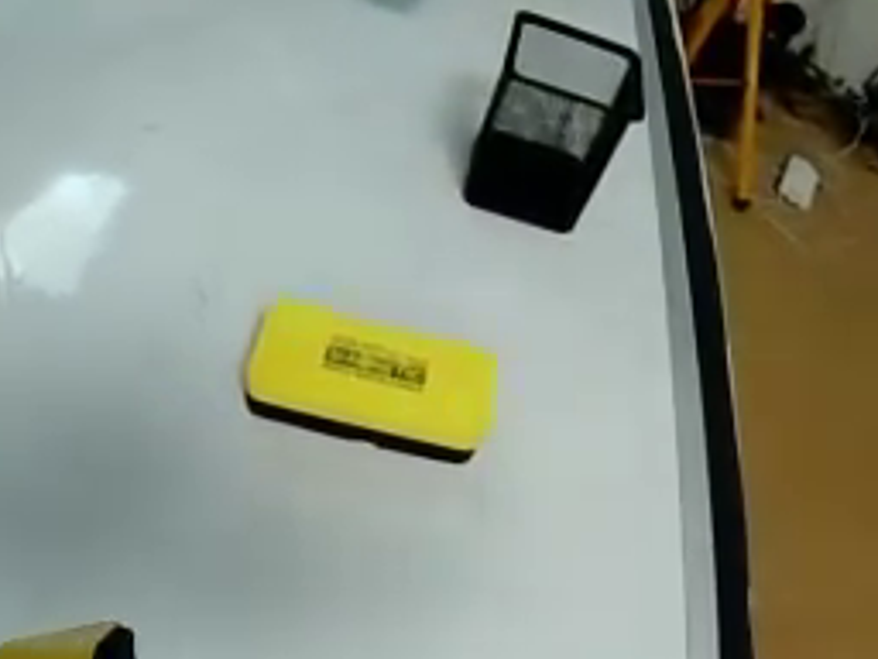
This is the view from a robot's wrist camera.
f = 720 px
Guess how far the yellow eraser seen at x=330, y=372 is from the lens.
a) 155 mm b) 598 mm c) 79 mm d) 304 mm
d
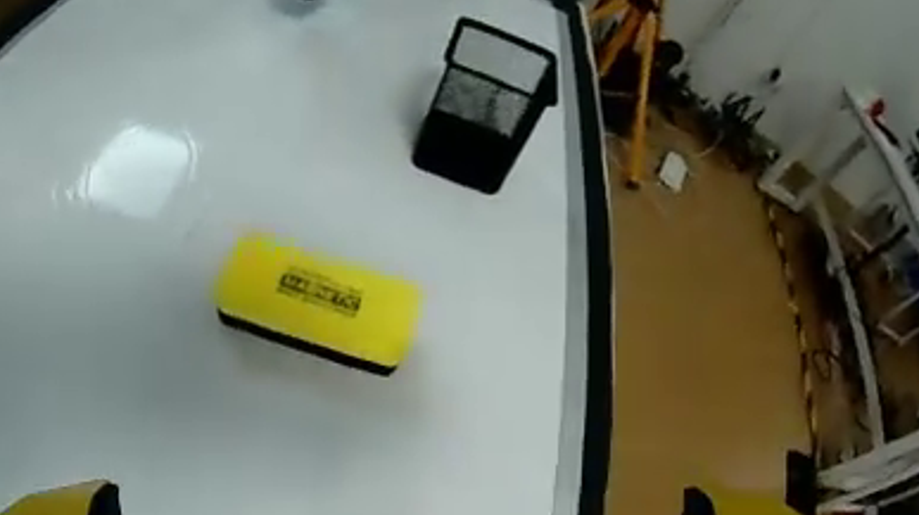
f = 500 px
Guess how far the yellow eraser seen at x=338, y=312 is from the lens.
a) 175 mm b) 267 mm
b
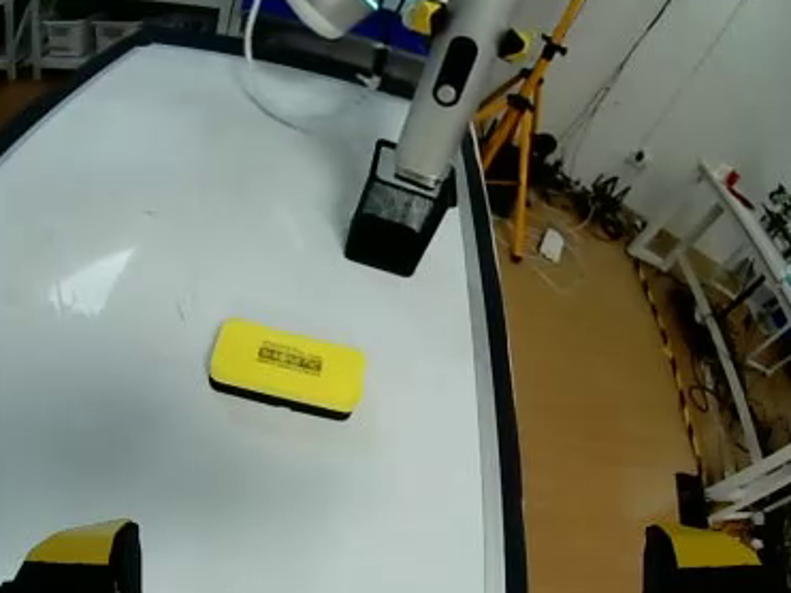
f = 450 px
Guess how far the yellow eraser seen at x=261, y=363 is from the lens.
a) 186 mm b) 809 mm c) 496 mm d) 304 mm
d
